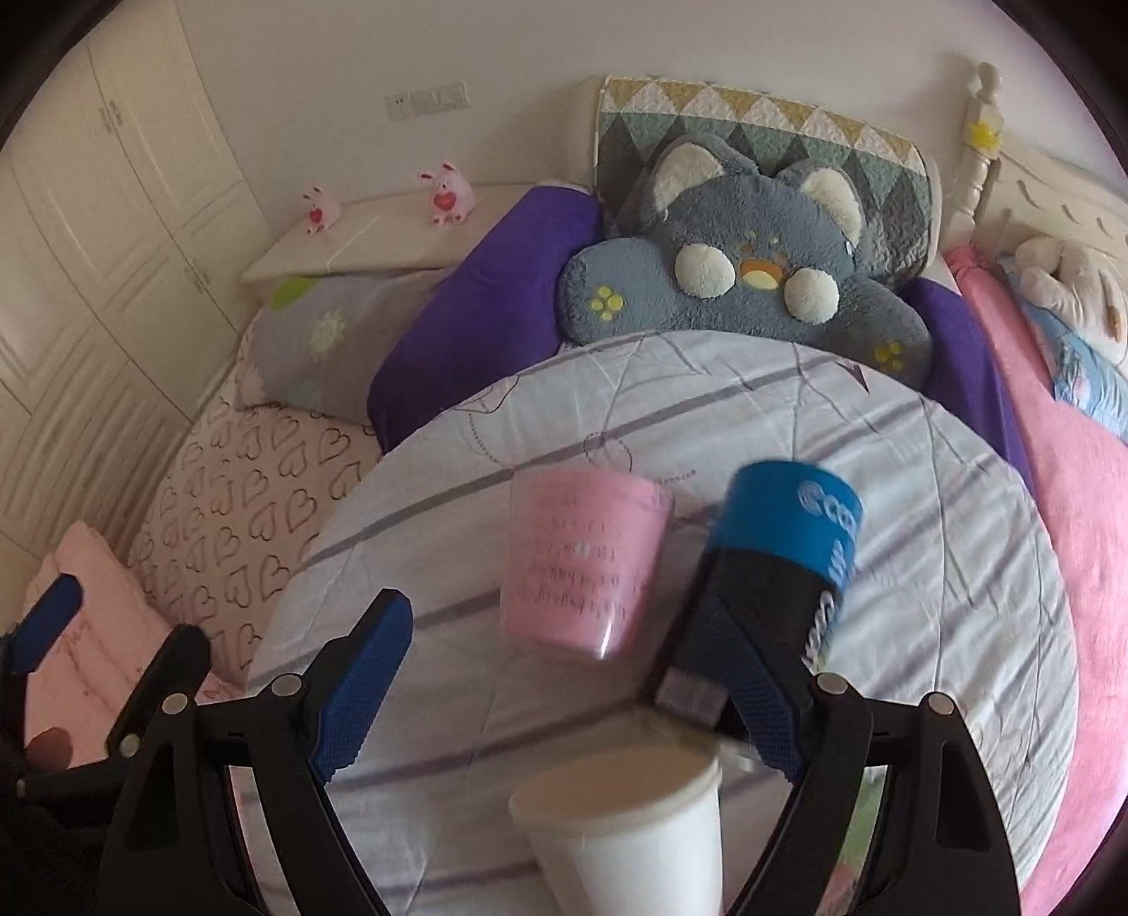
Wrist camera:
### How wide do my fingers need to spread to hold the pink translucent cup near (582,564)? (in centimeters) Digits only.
6.0

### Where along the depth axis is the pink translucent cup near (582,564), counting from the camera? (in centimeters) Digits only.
15.1

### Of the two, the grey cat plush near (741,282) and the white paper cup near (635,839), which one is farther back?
grey cat plush

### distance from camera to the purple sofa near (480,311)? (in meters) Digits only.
0.541

